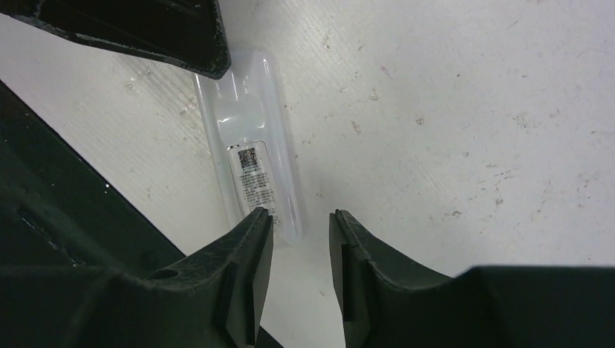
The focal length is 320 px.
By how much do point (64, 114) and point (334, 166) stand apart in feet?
0.598

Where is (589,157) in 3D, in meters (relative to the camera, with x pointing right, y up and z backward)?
(0.210, 0.012, -0.238)

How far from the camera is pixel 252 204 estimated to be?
20.9 centimetres

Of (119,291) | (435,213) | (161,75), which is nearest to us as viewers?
(119,291)

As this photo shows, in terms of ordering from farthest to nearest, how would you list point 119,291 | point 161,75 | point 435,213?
point 435,213 → point 161,75 → point 119,291

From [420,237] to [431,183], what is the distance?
0.143 ft

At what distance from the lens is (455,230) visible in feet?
0.811

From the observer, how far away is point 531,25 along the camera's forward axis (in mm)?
211

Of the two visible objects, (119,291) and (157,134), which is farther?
(157,134)

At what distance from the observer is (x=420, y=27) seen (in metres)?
0.207

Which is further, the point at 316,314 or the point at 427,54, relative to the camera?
the point at 316,314

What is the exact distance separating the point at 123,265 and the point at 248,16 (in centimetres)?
19.8

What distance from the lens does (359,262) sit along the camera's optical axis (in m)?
0.083

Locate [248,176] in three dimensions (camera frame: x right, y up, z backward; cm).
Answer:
(-3.7, -0.2, -20.4)

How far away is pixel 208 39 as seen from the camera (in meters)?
0.135

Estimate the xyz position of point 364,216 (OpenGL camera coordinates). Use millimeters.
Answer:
(42, -32, -240)

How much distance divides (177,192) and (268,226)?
0.366ft

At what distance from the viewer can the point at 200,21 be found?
0.422 feet

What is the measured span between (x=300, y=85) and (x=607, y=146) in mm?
231

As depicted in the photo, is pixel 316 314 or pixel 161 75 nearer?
pixel 161 75

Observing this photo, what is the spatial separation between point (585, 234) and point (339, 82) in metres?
0.232

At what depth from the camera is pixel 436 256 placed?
25.2 centimetres

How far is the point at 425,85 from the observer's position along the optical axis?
0.711 feet
